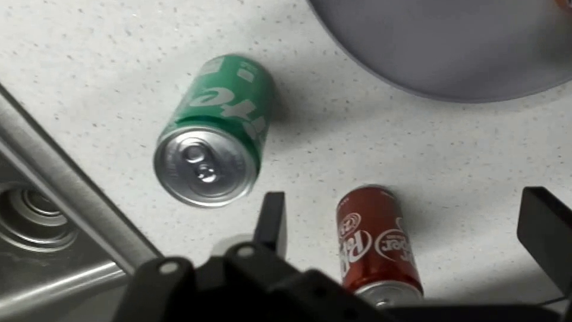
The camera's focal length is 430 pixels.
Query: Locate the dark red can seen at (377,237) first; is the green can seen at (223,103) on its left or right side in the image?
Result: Left.
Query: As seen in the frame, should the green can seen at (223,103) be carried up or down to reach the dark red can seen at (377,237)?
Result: Down.
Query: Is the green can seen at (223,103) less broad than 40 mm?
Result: No.
